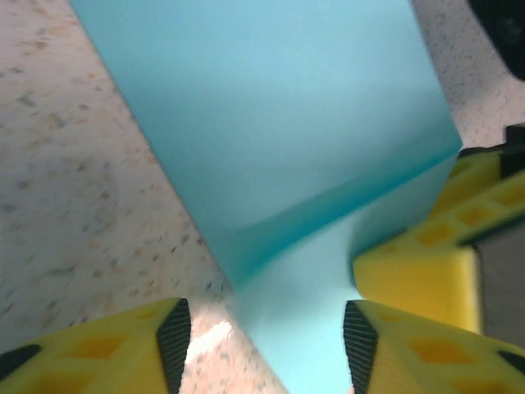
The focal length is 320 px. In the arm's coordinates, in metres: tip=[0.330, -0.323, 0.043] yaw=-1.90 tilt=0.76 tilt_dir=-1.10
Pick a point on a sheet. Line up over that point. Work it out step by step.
Sheet: pixel (279, 123)
Where the gripper would land: (222, 291)
Offset right in the image ~ 0.023 m
Offset up in the image ~ 0.066 m
Image right, in the arm's axes = (cos(yaw), sin(yaw)) = (cos(-1.90), sin(-1.90)) = (-0.323, -0.946)
Image up, in the arm's axes = (-sin(yaw), cos(yaw)) = (0.946, -0.323)
Move = offset right * image right + offset up * image up = 0.023 * (-0.323, -0.946) + 0.066 * (0.946, -0.323) = (0.055, -0.043) m
Goal = tip + move = (0.330, -0.323) + (0.055, -0.043) = (0.385, -0.366) m
Distance to move = sqrt(0.055**2 + (-0.043)**2) = 0.070 m
Lined up before the move (within 0.02 m)? 0.070 >= 0.02, so no
